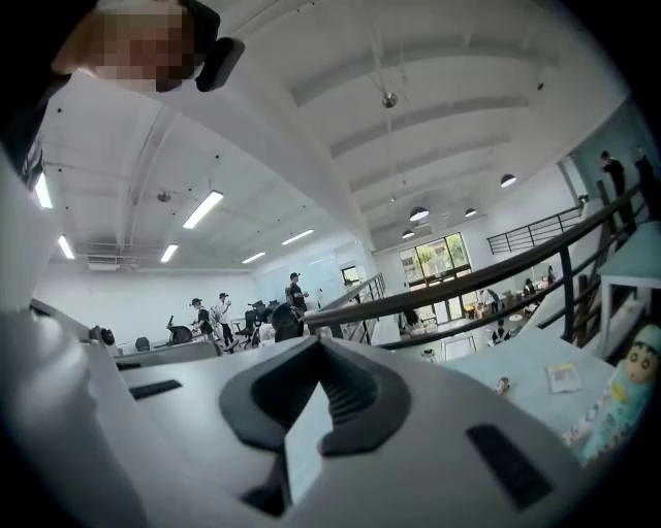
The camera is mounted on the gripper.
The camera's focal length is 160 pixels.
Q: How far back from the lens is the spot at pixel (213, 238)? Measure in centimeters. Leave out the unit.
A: 450.3
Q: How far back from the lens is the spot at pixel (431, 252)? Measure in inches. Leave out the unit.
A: 227.5
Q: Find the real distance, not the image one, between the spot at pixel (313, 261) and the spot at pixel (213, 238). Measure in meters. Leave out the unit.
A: 3.522
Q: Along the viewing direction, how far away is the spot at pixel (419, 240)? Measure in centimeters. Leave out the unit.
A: 592.4
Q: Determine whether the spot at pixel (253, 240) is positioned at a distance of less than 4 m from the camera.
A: no
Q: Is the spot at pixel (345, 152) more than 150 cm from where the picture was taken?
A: yes
